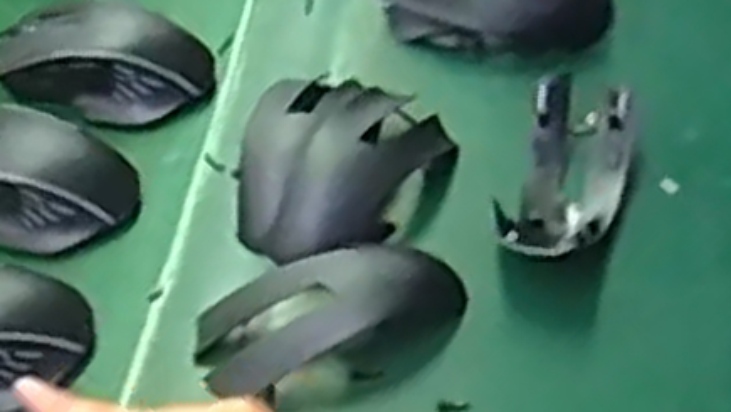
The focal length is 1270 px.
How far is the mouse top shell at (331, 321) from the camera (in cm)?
55.9
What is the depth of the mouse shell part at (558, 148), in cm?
60.0
